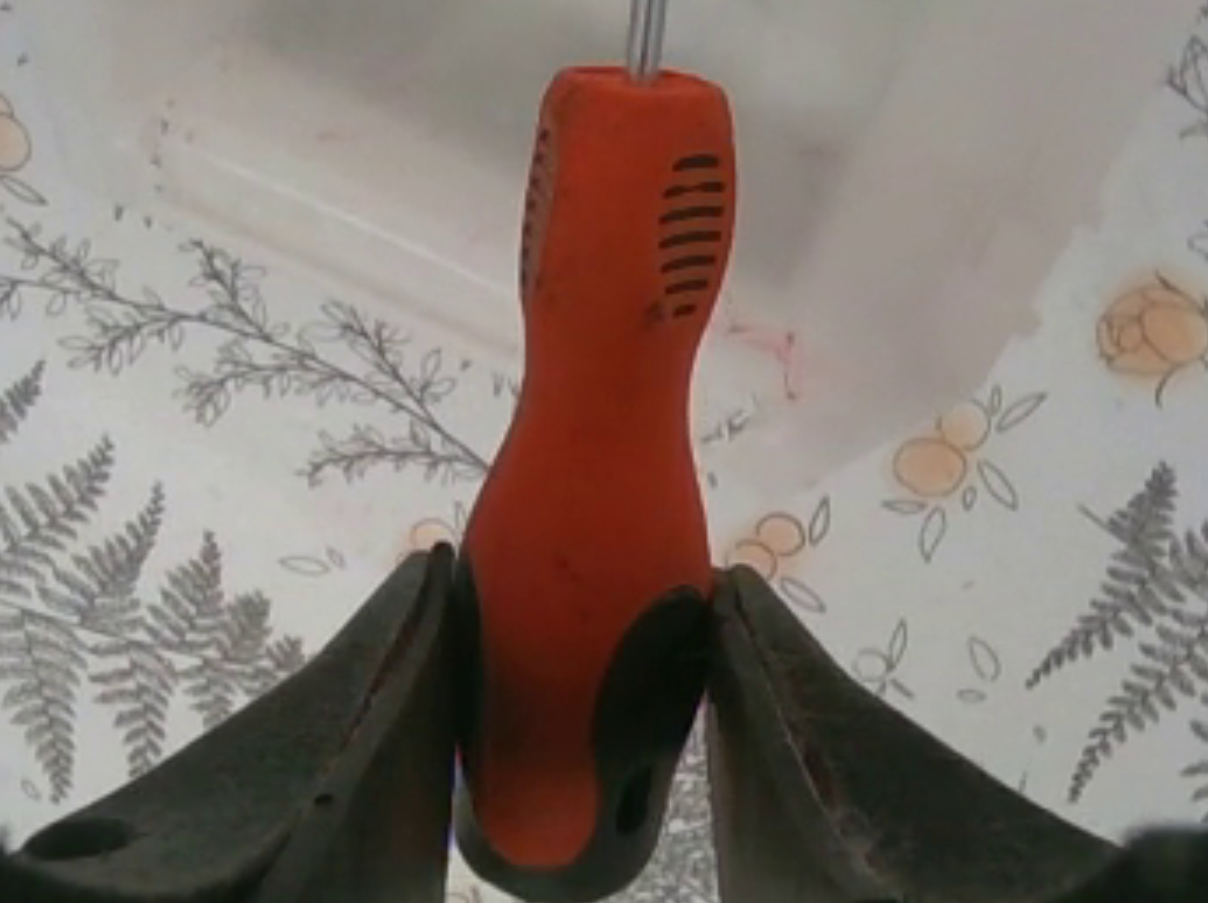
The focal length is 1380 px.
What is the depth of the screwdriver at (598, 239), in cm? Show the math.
True size ≈ 1.8 cm
Edges: (524, 236), (731, 246)
Size in pixels = √((731 - 524)² + (246 - 236)²) = 207 px
Depth = focal length · true size / size in pixels = 1380 · 1.8 / 207 = 12.0 cm
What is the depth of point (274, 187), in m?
0.235
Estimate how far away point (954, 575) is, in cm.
25.3
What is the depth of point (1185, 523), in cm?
24.7
